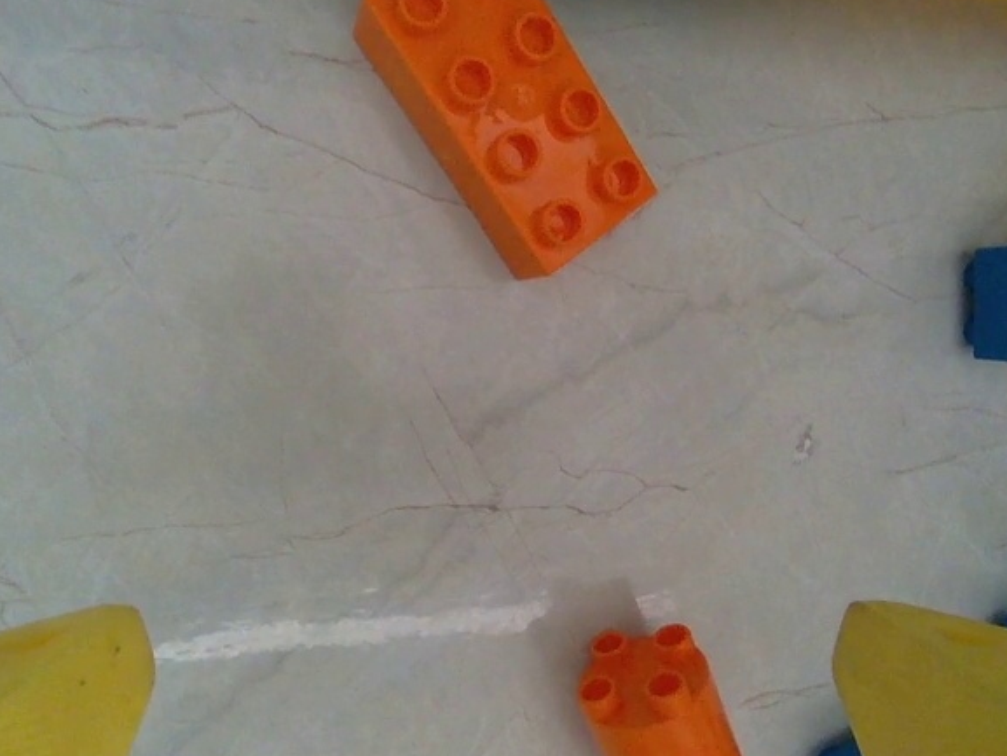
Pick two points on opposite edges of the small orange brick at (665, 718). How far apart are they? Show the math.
Real size ≈ 2.9 cm
Opposite edges: (599, 743), (720, 699)
Size in pixels = √((720 - 599)² + (743 - 699)²) = 129 px
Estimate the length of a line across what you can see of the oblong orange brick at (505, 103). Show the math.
Real size ≈ 3.5 cm
Opposite edges: (432, 151), (577, 57)
Size in pixels = √((577 - 432)² + (151 - 57)²) = 173 px
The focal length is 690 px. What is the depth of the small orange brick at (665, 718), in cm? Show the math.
Depth = focal length × real size / size in pixels = 690 × 2.9 / 129 = 15.5 cm
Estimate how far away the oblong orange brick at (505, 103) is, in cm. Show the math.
Depth = focal length × real size / size in pixels = 690 × 3.5 / 173 = 14.0 cm
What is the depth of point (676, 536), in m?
0.18
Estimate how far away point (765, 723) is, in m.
0.19
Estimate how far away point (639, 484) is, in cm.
17.3
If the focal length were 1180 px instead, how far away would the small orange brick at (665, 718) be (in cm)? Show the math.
Depth = focal length × real size / size in pixels = 1180 × 2.9 / 129 = 26.5 cm
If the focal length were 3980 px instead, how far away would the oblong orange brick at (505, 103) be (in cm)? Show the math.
Depth = focal length × real size / size in pixels = 3980 × 3.5 / 173 = 80.5 cm
